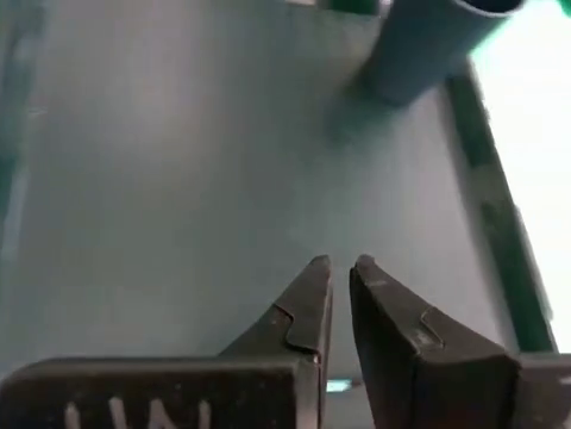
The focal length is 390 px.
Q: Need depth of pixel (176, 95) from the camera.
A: 27.0 centimetres
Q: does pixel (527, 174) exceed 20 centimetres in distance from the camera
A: yes
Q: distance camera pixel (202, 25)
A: 29.7 centimetres
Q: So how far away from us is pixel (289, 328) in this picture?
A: 6.8 centimetres
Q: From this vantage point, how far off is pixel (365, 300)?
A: 8.4 centimetres
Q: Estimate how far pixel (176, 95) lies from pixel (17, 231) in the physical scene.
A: 12.6 centimetres
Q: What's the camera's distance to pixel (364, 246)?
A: 25.9 centimetres
